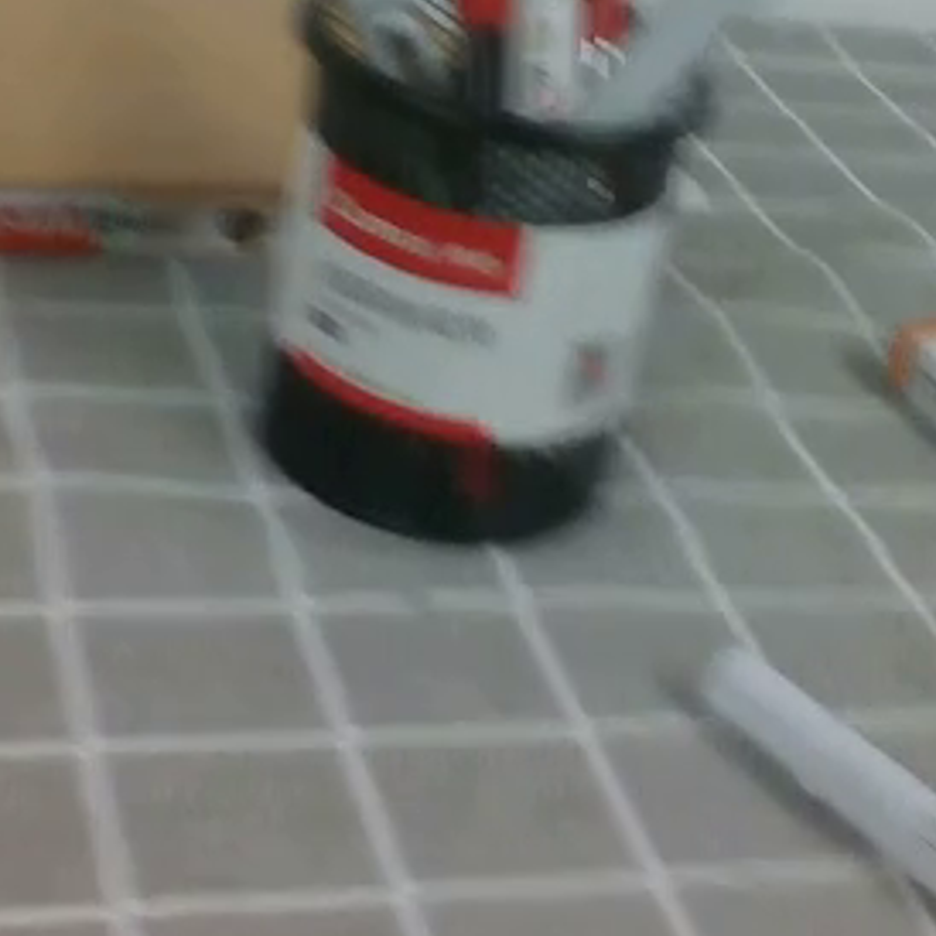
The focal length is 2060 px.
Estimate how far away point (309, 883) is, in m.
0.352
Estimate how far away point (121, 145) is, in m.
0.524
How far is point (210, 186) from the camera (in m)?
0.524
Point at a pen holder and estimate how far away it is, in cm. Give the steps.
Position in the image: (466, 257)
Edges: (282, 236), (646, 330)
Apparent size = sqrt((646 - 282)^2 + (330 - 236)^2) = 376 px
Real size ≈ 8.1 cm
Depth = focal length * real size / apparent size = 2060 * 8.1 / 376 = 44.4 cm
